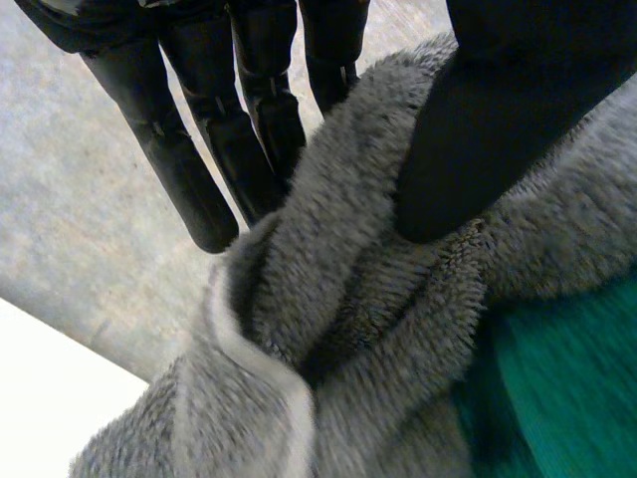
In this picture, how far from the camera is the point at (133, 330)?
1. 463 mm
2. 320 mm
1.
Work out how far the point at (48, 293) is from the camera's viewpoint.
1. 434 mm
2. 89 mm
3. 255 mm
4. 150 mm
1.
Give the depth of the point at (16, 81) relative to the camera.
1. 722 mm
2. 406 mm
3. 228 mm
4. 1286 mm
2.
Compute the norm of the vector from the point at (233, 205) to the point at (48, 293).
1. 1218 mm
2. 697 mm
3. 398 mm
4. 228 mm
4.
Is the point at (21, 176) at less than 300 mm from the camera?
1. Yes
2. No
2.
